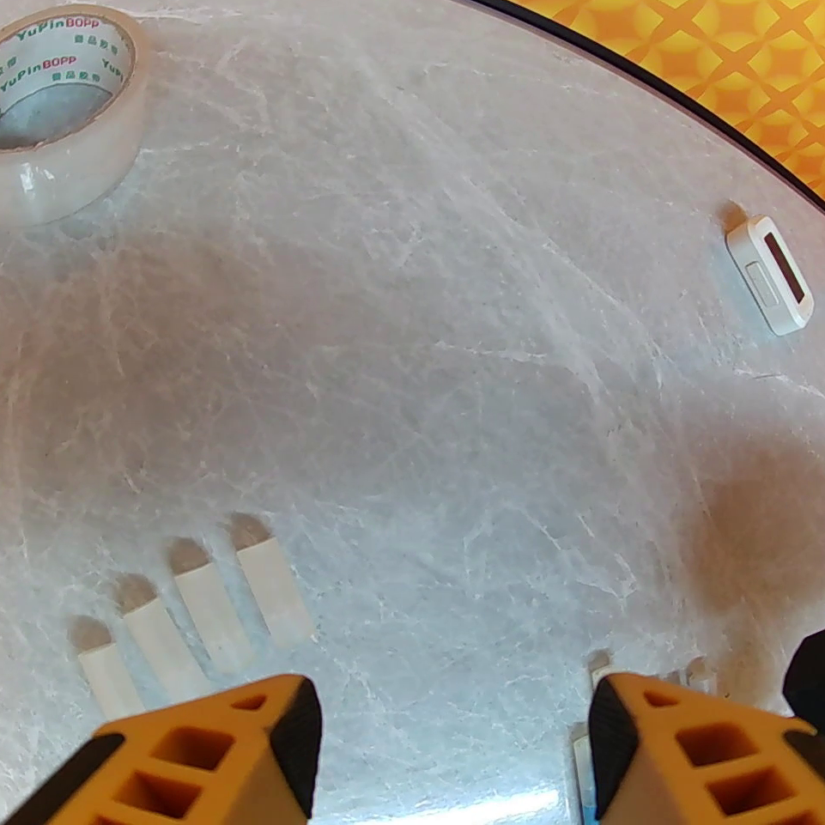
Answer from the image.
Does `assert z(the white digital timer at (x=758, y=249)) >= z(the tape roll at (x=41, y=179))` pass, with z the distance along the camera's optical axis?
Yes.
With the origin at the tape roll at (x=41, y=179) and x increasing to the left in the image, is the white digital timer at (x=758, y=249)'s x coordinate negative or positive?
Negative.
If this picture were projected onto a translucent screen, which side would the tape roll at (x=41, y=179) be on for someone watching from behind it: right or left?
Right.
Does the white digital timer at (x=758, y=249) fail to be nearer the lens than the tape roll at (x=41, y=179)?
Yes.
